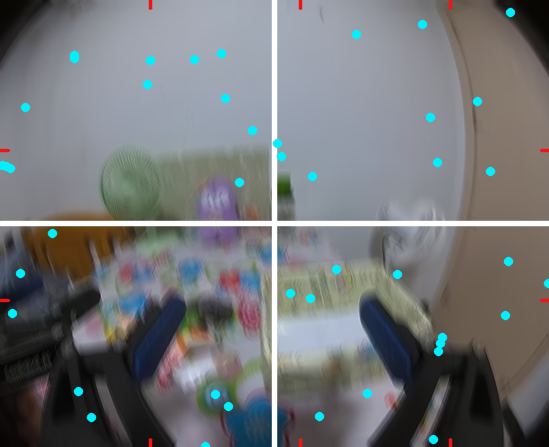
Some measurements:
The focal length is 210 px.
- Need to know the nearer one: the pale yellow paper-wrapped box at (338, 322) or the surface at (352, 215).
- The pale yellow paper-wrapped box at (338, 322)
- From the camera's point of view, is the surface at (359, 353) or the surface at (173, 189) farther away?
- The surface at (173, 189)
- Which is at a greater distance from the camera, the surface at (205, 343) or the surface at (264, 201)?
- The surface at (264, 201)
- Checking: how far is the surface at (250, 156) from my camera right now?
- 28.3 inches
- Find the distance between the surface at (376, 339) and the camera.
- 3.3 inches
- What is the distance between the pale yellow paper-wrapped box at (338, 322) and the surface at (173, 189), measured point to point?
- 27.1 inches
